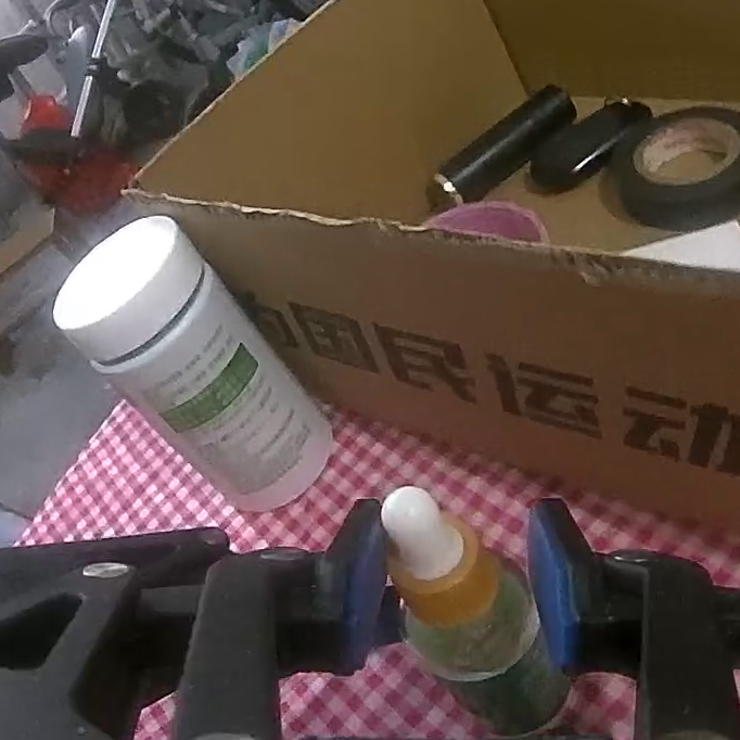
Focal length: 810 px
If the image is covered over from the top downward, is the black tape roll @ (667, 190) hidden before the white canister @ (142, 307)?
Yes.
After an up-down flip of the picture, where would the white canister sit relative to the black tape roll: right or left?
Left.
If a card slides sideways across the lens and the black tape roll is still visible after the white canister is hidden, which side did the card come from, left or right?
Left.
